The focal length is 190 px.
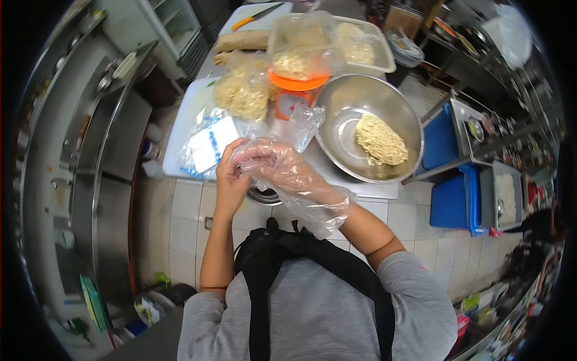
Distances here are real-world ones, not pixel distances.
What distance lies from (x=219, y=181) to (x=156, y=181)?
4.997 ft

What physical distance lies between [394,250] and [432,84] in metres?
2.532

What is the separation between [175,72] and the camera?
1256 mm

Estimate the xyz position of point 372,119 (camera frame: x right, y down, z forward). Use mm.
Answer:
(245, -185, 501)

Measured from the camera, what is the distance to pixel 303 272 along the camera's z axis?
27.0cm

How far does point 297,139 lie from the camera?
1.114 feet

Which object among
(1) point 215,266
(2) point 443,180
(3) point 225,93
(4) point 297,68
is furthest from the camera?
(2) point 443,180

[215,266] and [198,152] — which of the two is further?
[198,152]

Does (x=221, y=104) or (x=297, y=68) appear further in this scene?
(x=221, y=104)

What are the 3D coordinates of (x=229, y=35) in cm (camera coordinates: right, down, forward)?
(-27.7, -65.0, 60.1)

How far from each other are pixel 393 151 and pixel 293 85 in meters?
0.322

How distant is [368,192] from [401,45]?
194.2 cm

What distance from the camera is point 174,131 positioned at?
0.545m

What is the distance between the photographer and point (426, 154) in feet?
3.646

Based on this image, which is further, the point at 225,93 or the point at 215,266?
the point at 225,93

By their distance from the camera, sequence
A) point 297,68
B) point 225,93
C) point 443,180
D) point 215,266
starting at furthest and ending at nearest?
point 443,180 > point 225,93 > point 297,68 > point 215,266

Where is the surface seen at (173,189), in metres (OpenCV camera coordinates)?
(-1.061, 0.077, 1.415)

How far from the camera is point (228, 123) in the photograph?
53.8cm

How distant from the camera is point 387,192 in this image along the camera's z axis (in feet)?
1.721

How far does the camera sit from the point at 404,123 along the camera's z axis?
1.466 feet

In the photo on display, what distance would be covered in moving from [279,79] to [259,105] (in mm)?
104

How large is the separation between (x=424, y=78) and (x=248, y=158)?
245.3 centimetres

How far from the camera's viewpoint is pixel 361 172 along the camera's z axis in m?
0.549
